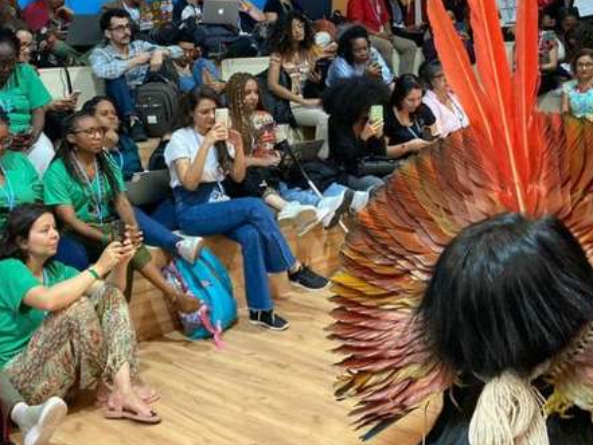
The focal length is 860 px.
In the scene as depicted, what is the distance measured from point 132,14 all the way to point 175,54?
3.38ft

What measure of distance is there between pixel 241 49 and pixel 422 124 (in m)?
1.74

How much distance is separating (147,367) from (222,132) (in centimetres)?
114

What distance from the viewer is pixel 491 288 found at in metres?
0.78

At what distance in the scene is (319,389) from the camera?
3107mm

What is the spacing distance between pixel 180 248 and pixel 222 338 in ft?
1.42

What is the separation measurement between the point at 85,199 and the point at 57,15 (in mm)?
3093

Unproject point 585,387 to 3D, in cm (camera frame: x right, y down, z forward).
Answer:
(27, 15, 80)

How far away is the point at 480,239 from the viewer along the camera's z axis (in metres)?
0.81

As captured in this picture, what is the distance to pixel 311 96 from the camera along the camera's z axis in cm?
593

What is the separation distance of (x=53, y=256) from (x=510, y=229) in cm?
260

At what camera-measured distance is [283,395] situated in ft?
10.0

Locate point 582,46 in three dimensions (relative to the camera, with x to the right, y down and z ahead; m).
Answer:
(1.95, -1.20, 5.82)

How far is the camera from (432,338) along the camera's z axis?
33.2 inches

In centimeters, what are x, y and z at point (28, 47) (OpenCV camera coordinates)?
(-152, -100, 491)

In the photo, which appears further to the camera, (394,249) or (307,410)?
(307,410)

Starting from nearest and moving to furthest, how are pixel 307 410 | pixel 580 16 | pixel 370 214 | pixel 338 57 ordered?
pixel 370 214 < pixel 307 410 < pixel 338 57 < pixel 580 16

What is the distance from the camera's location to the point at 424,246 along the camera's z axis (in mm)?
899

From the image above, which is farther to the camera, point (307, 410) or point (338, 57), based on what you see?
point (338, 57)

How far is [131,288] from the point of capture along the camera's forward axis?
367cm

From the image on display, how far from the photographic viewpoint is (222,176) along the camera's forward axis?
13.4 feet

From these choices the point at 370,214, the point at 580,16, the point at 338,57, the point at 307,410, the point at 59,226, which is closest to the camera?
the point at 370,214
